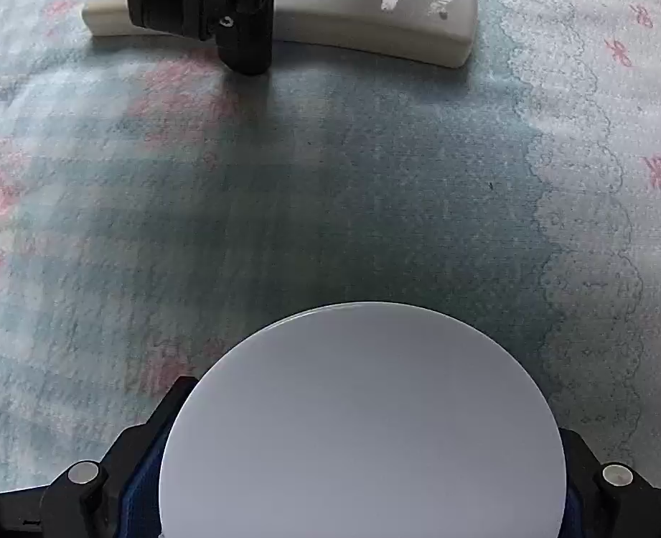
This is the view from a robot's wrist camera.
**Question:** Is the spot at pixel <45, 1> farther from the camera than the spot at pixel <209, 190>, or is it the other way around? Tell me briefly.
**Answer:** That's the spot at pixel <45, 1>.

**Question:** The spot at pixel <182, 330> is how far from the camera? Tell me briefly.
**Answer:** 0.114 meters from the camera.

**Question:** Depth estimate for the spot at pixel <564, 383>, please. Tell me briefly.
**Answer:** 0.108 meters from the camera.

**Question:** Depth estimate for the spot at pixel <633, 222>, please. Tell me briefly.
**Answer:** I'd estimate 0.120 meters.

